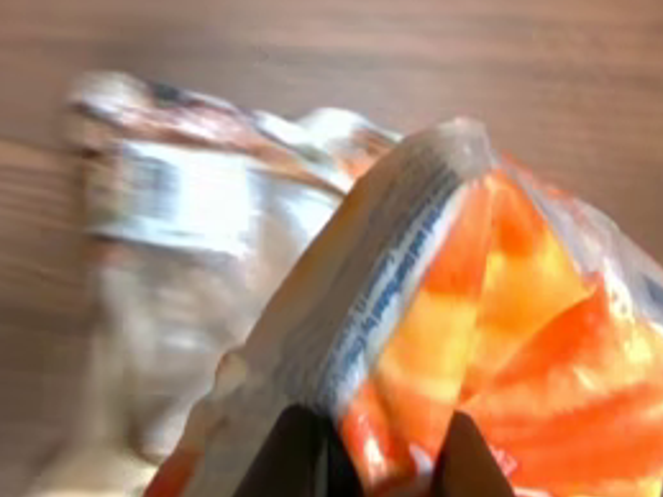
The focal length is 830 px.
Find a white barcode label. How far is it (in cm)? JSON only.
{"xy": [190, 188], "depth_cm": 33.0}
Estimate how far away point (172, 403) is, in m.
0.35
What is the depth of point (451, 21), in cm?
40.8
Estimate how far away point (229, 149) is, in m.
0.33
